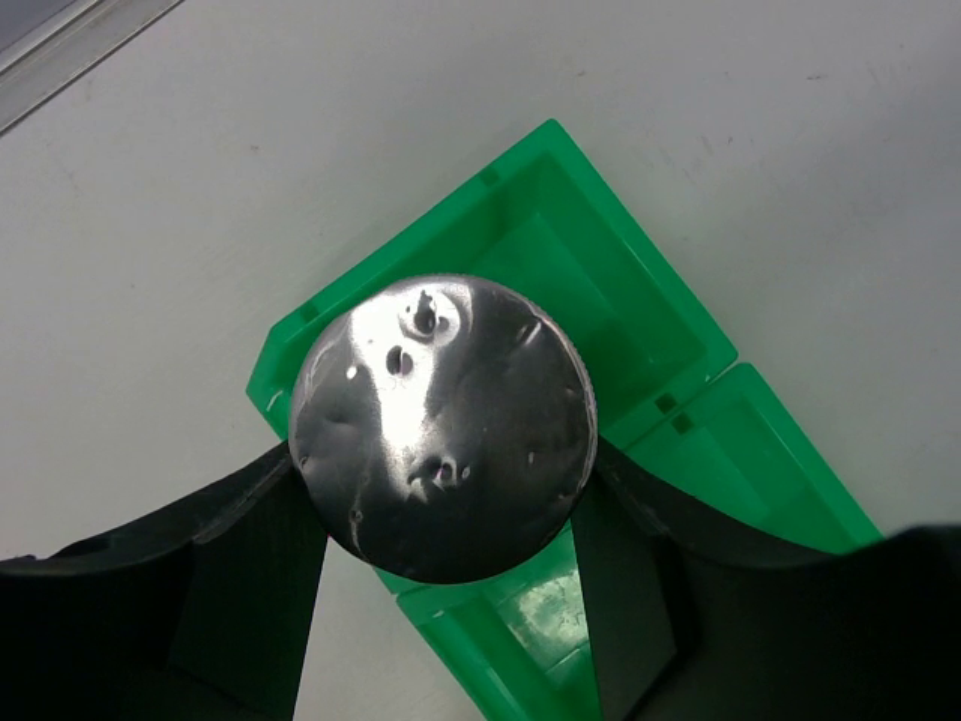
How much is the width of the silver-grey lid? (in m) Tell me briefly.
Approximately 0.055 m.
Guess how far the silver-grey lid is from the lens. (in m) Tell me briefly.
It's about 0.102 m away.
